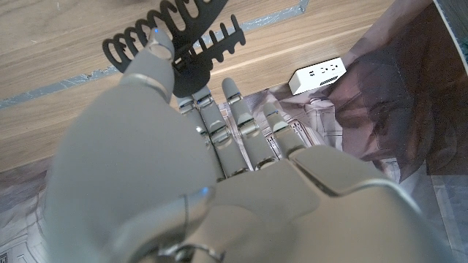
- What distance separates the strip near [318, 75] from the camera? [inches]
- The camera is 18.6 inches from the strip near [318, 75].
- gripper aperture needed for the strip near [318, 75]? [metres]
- Best guess: 0.068 metres.
